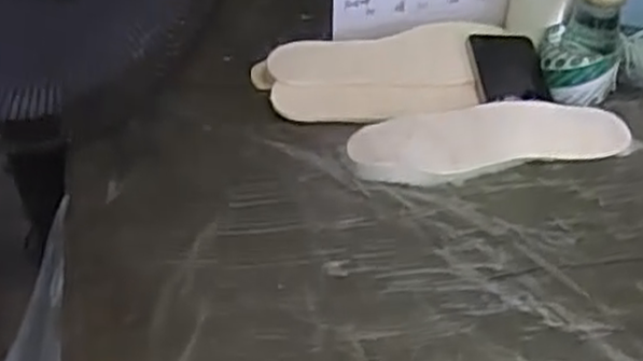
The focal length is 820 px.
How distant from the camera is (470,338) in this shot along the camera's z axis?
0.599 m

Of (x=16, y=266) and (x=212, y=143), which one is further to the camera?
(x=16, y=266)

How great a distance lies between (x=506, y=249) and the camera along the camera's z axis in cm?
67.9

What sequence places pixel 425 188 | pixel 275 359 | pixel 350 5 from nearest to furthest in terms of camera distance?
pixel 275 359 → pixel 425 188 → pixel 350 5

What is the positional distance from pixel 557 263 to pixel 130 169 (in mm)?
372

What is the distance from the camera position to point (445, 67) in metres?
0.857

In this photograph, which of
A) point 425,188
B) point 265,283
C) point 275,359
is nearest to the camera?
point 275,359

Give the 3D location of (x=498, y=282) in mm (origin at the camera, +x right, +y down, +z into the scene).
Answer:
(141, 81, 650)

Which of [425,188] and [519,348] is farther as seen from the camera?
[425,188]

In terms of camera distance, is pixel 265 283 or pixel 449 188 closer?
pixel 265 283

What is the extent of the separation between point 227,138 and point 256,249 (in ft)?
0.543

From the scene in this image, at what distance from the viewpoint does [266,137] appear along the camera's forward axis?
804 millimetres

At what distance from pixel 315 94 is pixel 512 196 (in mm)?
230

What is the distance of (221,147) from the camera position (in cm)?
78.9

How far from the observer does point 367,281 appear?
0.644 meters

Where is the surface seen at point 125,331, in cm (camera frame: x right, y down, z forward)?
(-14.2, 10.9, 59.4)

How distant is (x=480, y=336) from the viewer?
60.2 centimetres

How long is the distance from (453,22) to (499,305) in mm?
410

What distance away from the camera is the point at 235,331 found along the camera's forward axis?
0.589 metres

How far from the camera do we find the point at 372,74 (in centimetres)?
84.8

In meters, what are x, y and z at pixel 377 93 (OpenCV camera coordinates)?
(0.058, -0.090, 0.848)

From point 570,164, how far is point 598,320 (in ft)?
0.682

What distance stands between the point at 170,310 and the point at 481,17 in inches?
21.04
